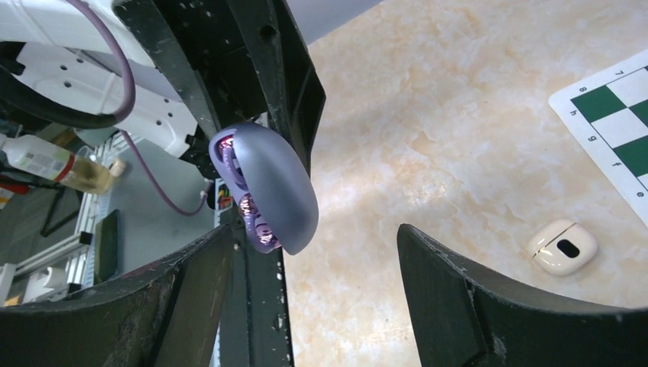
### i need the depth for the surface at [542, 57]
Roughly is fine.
Approximately 42 cm.

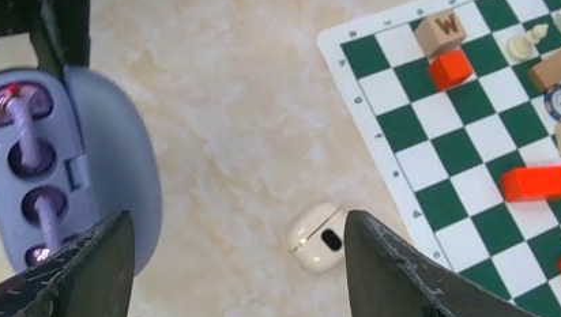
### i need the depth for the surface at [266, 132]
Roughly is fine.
Approximately 50 cm.

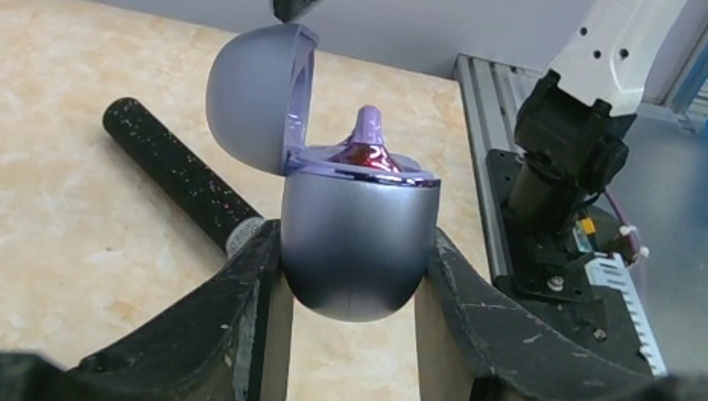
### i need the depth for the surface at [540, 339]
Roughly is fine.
Approximately 9 cm.

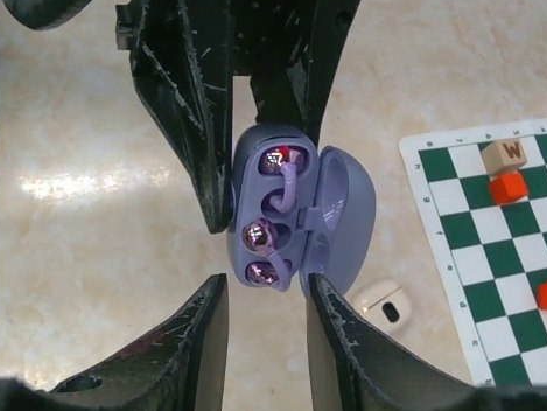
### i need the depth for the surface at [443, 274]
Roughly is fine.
Approximately 49 cm.

